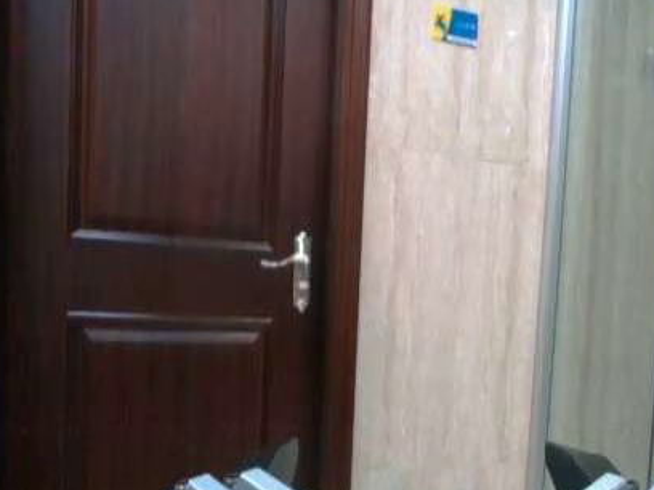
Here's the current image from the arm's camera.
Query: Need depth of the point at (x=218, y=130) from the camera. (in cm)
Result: 130.5
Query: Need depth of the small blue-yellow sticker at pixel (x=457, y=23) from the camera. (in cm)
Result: 130.0
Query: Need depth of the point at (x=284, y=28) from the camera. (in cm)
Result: 132.5
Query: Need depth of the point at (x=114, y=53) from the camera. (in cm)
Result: 126.3
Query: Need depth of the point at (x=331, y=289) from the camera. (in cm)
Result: 125.0
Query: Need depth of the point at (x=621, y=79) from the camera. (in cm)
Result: 115.0
